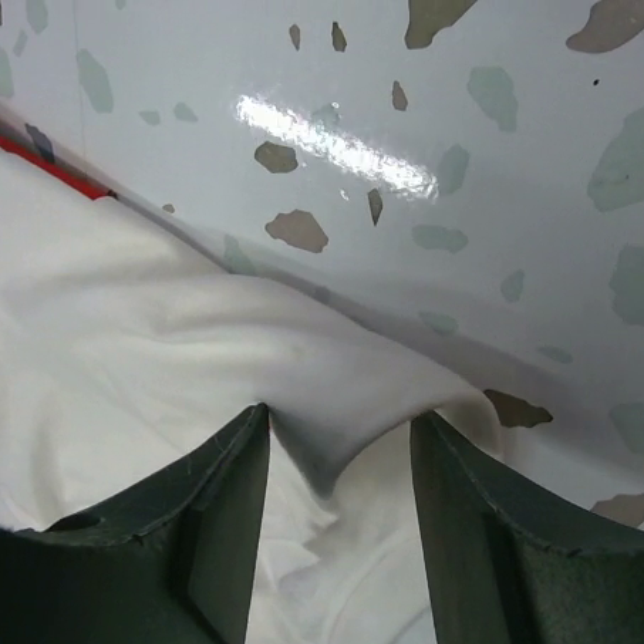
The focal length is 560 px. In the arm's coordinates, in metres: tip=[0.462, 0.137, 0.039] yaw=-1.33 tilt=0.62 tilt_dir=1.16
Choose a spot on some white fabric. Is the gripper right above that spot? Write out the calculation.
White fabric: pixel (66, 349)
Where the gripper would land: (339, 416)
Gap right in the image ≈ -0.132 m
Gap up in the image ≈ -0.021 m (measured in the arm's xy plane; from this camera angle, the point appears above the landing spot)
Image right, in the arm's axes = (cos(yaw), sin(yaw)) = (cos(-1.33), sin(-1.33)) = (0.238, -0.971)
Image up, in the arm's axes = (-sin(yaw), cos(yaw)) = (0.971, 0.238)
Move = gap right × image right + gap up × image up = -0.132 × (0.238, -0.971) + (-0.021) × (0.971, 0.238) = (-0.052, 0.123) m
Target = tip + move = (0.462, 0.137) + (-0.052, 0.123) = (0.410, 0.260) m
Length of the move = √((-0.052)² + 0.123²) = 0.134 m
Lined up (within 0.02 m)? 0.134 ≥ 0.02, so no
